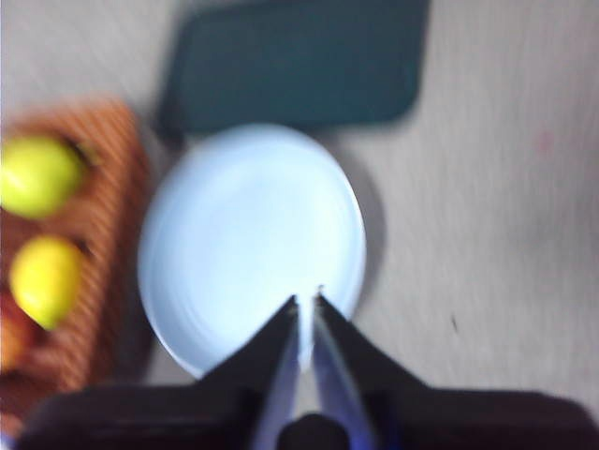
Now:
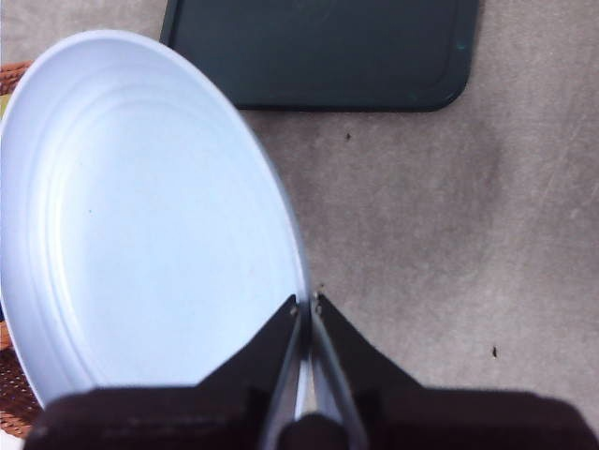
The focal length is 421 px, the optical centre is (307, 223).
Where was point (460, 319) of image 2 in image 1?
[422, 295]
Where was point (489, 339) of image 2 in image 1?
[448, 309]
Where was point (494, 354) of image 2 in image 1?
[453, 323]
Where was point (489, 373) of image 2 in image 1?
[449, 340]
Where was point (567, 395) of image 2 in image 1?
[517, 353]
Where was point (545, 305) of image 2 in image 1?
[493, 276]
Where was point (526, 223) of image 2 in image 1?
[473, 208]
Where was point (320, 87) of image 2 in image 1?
[294, 104]
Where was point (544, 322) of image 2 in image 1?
[493, 292]
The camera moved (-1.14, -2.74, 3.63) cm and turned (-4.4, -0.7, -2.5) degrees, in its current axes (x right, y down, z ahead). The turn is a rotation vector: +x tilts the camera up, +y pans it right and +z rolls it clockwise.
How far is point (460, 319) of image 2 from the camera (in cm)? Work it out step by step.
Match in image 1: (422, 295)
Lens distortion: small
Corrected for the turn = (422, 295) rotated by (4.4, 0.7, 2.5) degrees = (424, 267)
Disparity in y = 267 - 319 = -52 px
Pixels from centre = 267 - 223 = 44 px
Depth = (focal length * move down - pixels from centre * move ahead) / disparity = (421 * (-2.74) - 44 * 3.63) / (-52) = (-1153.54 - 159.72) / (-52) = -1313.26 / (-52) = 25.3 cm
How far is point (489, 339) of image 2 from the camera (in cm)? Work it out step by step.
Match in image 1: (448, 309)
Lens distortion: small
Corrected for the turn = (448, 309) rotated by (4.4, 0.7, 2.5) degrees = (449, 282)
Disparity in y = 282 - 339 = -57 px
Pixels from centre = 282 - 223 = 59 px
Depth = (focal length * move down - pixels from centre * move ahead) / disparity = (421 * (-2.74) - 59 * 3.63) / (-57) = (-1153.54 - 214.17) / (-57) = -1367.71 / (-57) = 24.0 cm
